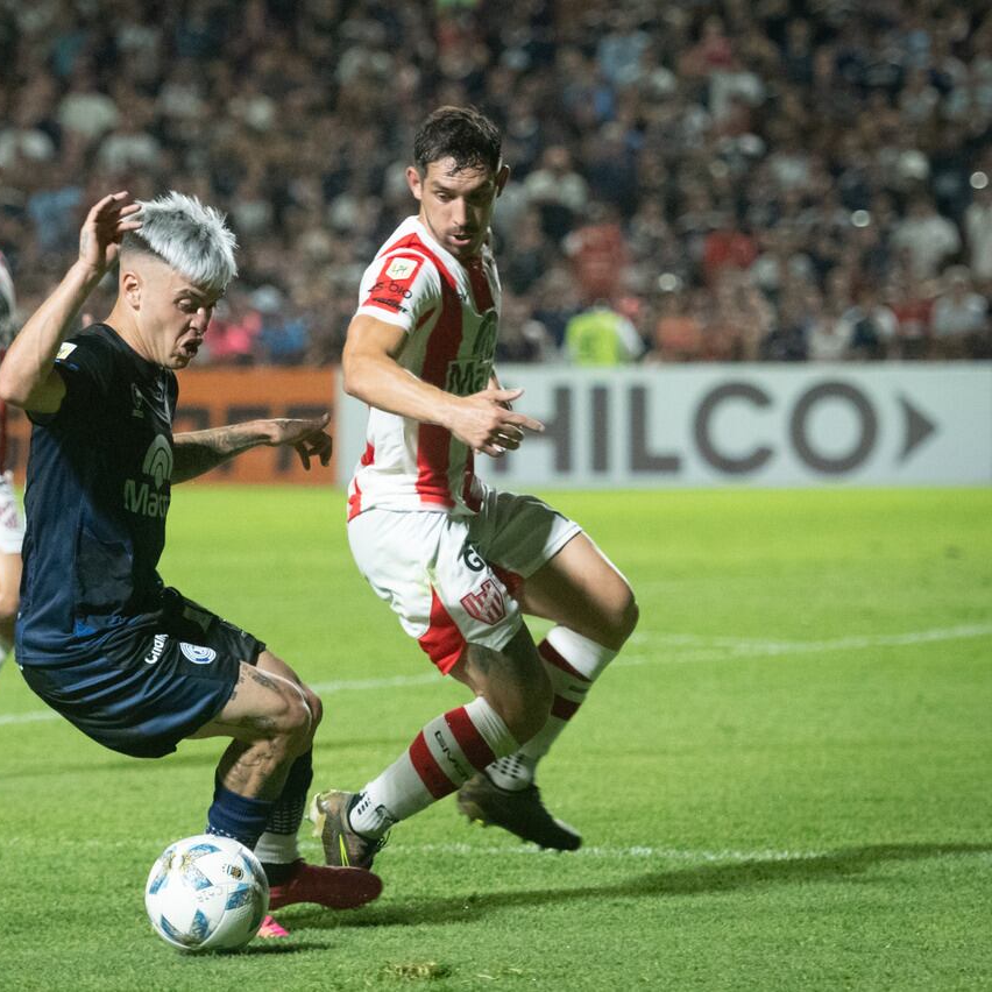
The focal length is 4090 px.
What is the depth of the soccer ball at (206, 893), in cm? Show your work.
Opposite edges: (144, 893), (269, 893)
Actual span ≈ 28.6 cm
Apparent span = 269 - 144 = 125 px
Depth = focal length * actual span / apparent span = 4090 * 28.6 / 125 = 935.8 cm
